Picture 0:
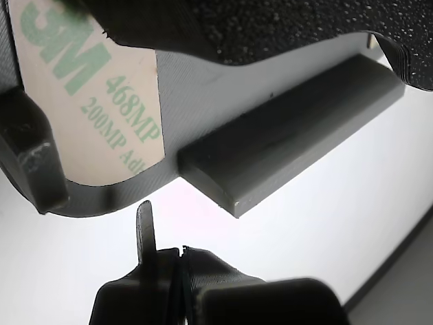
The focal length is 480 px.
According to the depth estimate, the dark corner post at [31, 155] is 6.5 centimetres from the camera.
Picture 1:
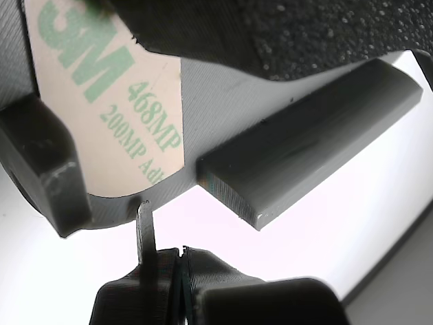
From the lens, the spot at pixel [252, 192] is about 11.0 centimetres away.
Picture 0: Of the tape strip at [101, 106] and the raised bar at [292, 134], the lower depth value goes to the tape strip.
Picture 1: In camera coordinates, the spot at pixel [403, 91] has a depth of 14.8 centimetres.
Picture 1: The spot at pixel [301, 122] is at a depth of 13.0 centimetres.
